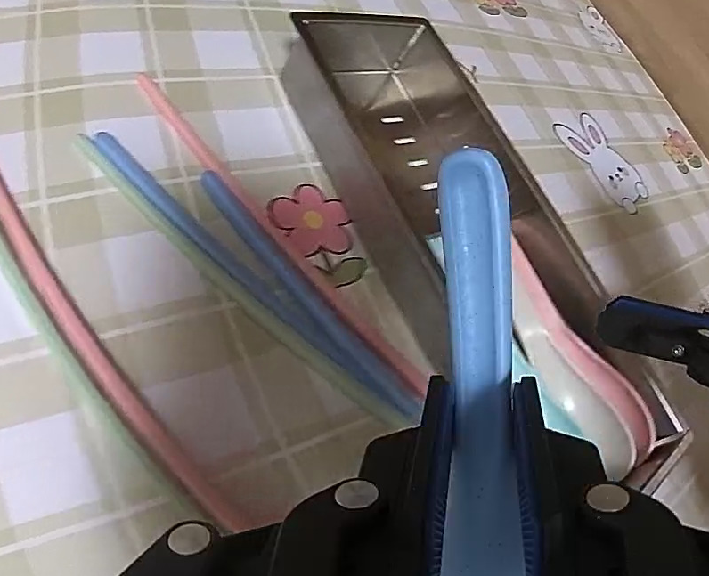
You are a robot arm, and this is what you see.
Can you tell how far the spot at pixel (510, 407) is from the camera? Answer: 11.2 centimetres
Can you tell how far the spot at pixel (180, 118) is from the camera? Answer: 24.3 centimetres
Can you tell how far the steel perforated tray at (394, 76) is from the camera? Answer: 32.6 centimetres
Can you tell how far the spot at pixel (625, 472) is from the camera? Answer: 22.3 centimetres
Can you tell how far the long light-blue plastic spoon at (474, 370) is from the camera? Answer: 11.1 centimetres
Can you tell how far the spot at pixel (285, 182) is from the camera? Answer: 25.7 centimetres
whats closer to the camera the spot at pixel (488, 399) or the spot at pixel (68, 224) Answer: the spot at pixel (488, 399)
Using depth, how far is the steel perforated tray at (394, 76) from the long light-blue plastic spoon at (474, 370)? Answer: 26.2 centimetres
